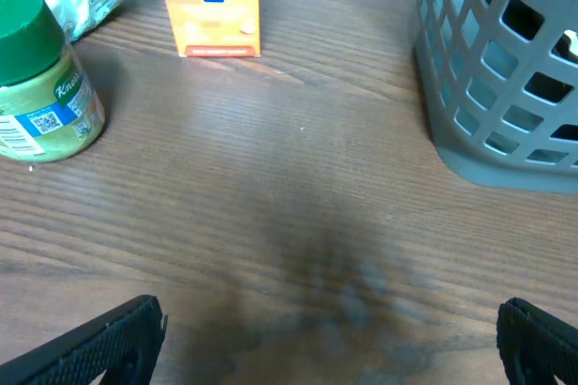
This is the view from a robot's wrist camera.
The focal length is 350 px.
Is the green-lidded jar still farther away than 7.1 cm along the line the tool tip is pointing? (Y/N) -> Y
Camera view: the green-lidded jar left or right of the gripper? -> left
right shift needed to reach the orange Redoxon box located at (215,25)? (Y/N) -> N
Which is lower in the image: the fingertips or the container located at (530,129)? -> the fingertips
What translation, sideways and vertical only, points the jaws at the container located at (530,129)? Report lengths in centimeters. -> right by 12.7, up by 1.3
